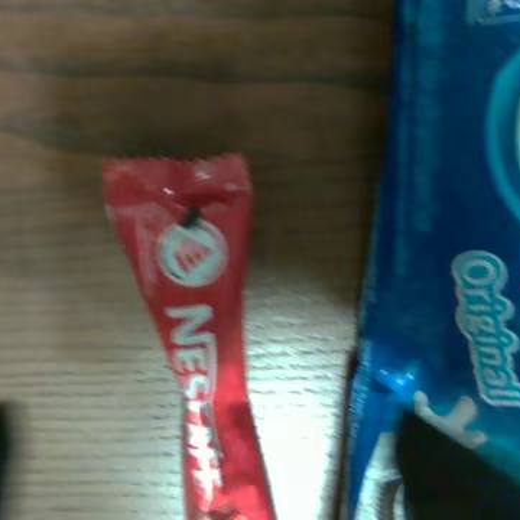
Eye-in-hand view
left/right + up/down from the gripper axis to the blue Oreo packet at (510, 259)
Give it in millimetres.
right: 59, up: 34

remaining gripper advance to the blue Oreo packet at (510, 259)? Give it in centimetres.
0.7

